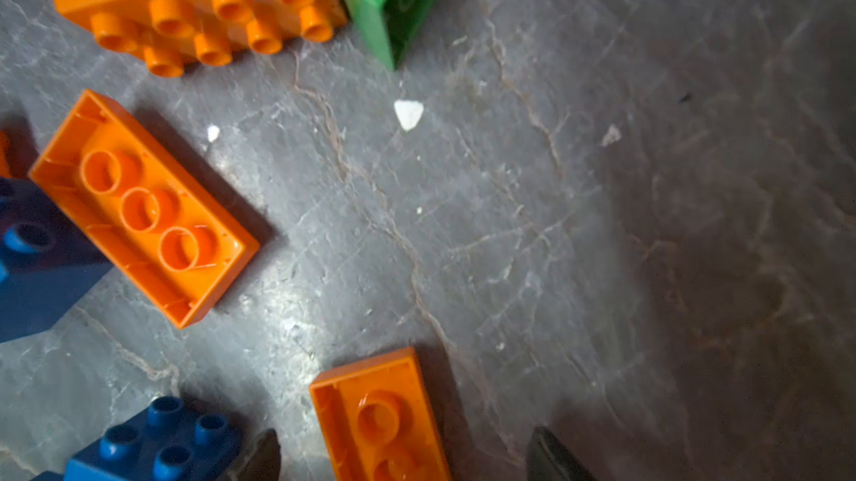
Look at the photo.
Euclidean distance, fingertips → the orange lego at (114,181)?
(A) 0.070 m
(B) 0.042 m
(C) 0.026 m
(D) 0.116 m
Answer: D
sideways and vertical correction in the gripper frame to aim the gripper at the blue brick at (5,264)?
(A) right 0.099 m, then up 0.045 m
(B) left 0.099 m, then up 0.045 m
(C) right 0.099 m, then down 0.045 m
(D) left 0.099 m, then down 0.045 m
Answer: B
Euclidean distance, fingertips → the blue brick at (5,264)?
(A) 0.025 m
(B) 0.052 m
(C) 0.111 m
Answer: C
